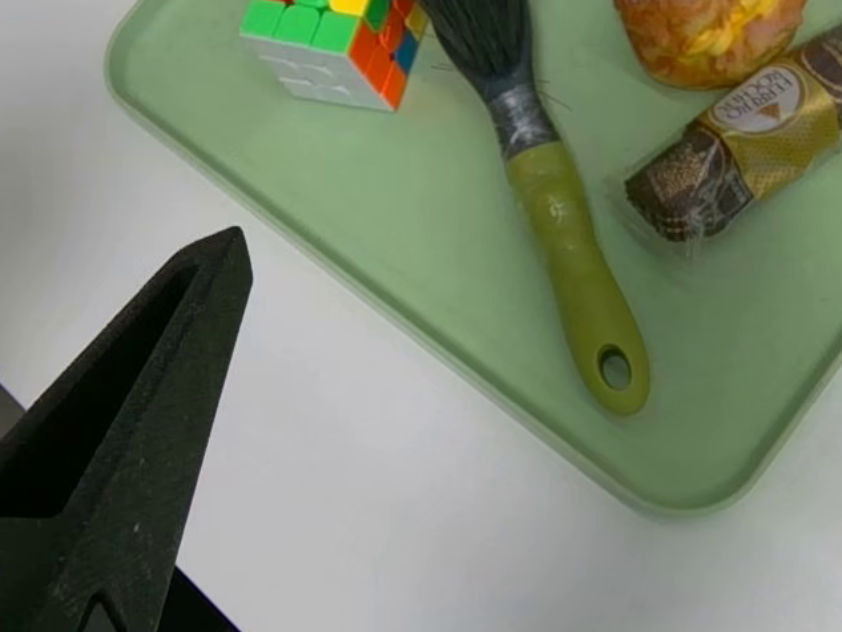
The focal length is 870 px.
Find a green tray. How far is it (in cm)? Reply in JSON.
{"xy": [379, 184], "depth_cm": 39.6}
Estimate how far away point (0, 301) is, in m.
0.430
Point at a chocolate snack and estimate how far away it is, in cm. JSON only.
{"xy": [834, 84], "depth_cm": 32.6}
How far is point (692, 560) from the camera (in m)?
0.324
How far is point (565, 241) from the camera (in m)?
0.339
